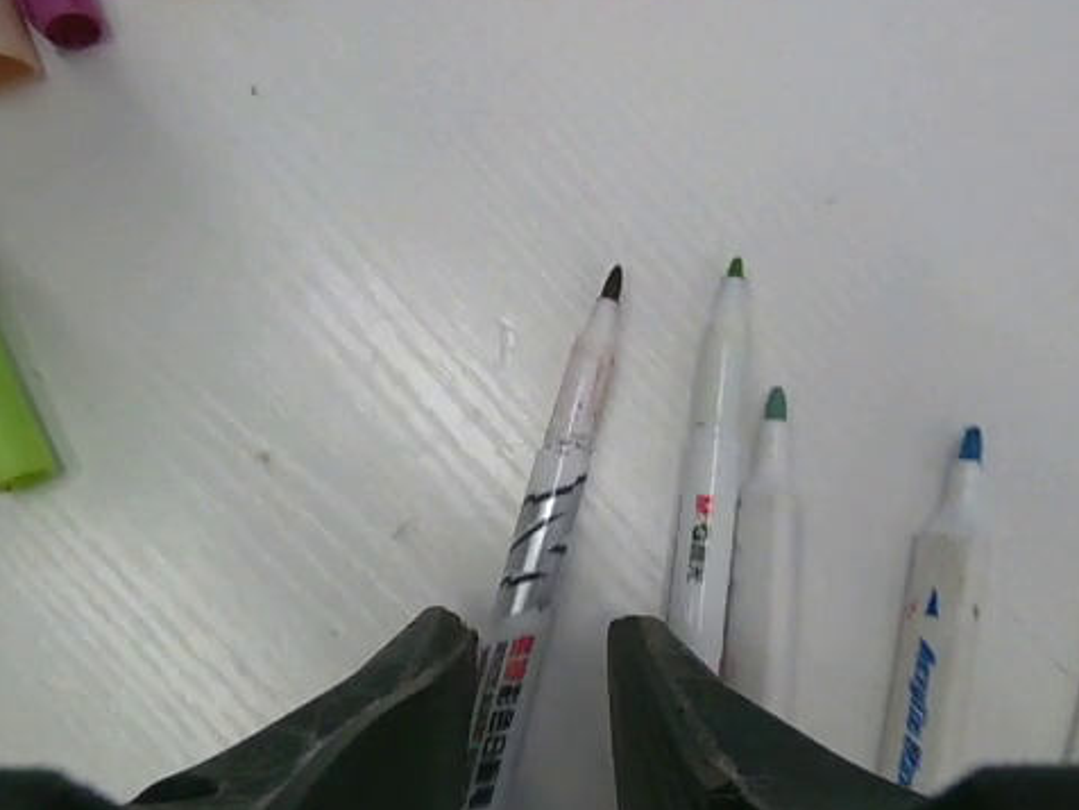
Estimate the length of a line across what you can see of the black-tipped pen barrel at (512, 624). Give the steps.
True size: about 1.0 cm
Opposite edges: (489, 619), (547, 633)
Size in pixels = sqrt((547 - 489)^2 + (633 - 619)^2) = 60 px
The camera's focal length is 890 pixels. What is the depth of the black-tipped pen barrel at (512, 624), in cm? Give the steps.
Distance from the camera = focal length * true size / size in pixels = 890 * 1.0 / 60 = 14.8 cm
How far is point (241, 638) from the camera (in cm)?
15.7
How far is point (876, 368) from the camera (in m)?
0.165
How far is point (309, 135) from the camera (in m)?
0.164
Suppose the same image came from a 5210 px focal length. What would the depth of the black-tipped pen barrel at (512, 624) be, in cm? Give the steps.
Distance from the camera = focal length * true size / size in pixels = 5210 * 1.0 / 60 = 86.8 cm
